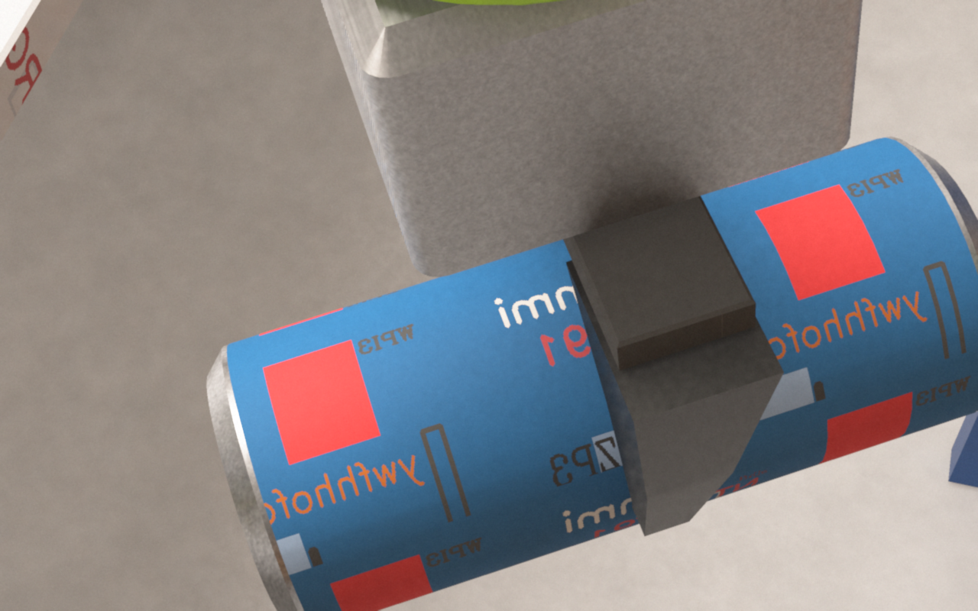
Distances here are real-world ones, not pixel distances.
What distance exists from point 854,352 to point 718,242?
7.3 cm

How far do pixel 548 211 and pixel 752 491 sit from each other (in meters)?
1.301

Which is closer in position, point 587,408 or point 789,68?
point 789,68

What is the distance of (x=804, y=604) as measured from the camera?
4.559 feet

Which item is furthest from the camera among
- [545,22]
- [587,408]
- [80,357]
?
[80,357]

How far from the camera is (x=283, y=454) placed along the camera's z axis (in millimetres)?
254

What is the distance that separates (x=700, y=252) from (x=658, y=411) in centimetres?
2.1

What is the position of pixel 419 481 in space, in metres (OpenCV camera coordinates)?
(-0.011, 0.029, 0.255)

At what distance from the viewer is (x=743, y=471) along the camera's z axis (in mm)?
269

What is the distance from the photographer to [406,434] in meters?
0.255

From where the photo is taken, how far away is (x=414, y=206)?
0.604 feet

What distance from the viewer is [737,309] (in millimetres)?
192

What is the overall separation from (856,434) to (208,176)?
58.21 inches

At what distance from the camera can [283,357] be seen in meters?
0.264

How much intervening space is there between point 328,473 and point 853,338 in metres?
0.089

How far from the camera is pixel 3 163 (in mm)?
1711

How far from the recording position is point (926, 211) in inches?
10.39

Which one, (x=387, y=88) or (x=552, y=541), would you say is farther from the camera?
(x=552, y=541)

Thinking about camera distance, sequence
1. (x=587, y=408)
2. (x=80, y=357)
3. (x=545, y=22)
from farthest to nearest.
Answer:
(x=80, y=357) → (x=587, y=408) → (x=545, y=22)

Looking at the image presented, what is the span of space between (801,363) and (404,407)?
0.066 m

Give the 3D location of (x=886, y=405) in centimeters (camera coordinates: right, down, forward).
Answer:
(6.8, 1.7, 26.7)

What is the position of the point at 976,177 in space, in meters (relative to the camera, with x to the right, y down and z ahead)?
(0.521, -0.137, 1.673)
